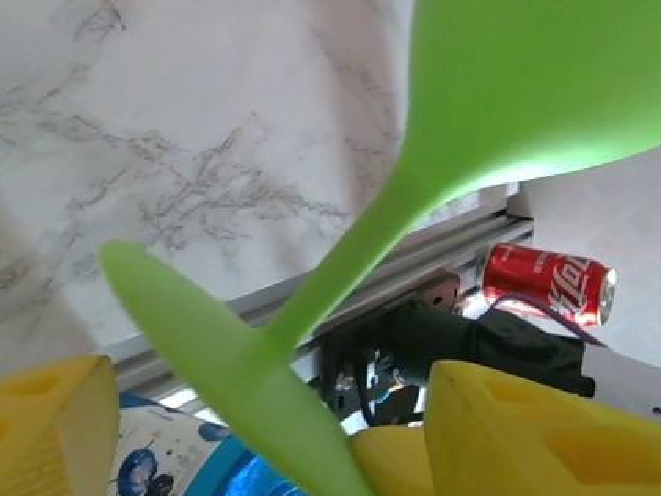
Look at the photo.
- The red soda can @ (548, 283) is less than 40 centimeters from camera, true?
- no
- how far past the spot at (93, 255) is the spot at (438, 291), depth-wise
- 28.3 centimeters
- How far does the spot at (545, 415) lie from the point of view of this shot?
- 7.7 centimeters
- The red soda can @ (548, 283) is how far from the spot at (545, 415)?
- 55.8 centimeters
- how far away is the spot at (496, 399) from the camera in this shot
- 8.1 centimeters
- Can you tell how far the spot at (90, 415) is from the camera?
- 8.1 centimeters
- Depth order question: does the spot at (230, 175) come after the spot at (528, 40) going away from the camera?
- yes
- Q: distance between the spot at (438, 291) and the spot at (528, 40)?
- 46.2 centimeters
